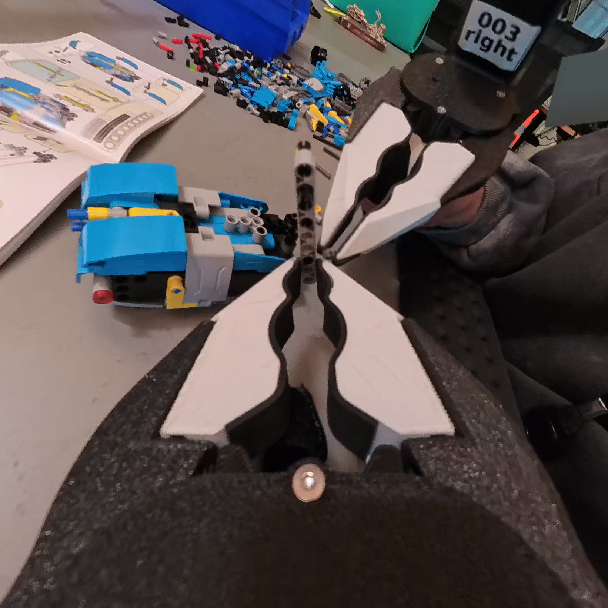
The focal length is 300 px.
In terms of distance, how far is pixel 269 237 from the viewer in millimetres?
191

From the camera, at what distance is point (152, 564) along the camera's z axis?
0.148ft

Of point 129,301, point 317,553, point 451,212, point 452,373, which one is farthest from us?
point 451,212

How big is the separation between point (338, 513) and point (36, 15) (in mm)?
496

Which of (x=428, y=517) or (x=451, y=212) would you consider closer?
(x=428, y=517)

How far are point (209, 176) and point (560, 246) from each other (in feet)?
1.029

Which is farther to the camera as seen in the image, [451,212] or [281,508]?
[451,212]

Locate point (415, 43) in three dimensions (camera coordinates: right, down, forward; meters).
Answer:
(0.455, -1.071, 1.150)

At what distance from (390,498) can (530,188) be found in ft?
1.009

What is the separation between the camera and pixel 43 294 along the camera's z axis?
16.2 cm

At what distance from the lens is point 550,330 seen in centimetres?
23.8

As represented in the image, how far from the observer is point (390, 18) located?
3.546ft

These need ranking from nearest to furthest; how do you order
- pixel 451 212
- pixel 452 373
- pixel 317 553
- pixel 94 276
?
pixel 317 553 < pixel 452 373 < pixel 94 276 < pixel 451 212

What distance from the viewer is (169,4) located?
0.435 meters

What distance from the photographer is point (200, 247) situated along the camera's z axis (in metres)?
0.156

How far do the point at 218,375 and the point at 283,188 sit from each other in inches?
10.27

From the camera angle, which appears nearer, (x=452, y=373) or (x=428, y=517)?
(x=428, y=517)

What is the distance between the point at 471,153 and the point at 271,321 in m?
0.157

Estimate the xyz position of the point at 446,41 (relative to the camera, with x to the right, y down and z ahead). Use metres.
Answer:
(1.294, -2.404, 2.553)

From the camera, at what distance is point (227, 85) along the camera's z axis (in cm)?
36.9

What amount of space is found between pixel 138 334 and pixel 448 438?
16.2 cm

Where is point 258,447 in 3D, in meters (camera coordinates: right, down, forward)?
(-0.011, 0.035, 0.075)

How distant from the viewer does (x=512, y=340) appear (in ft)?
0.892
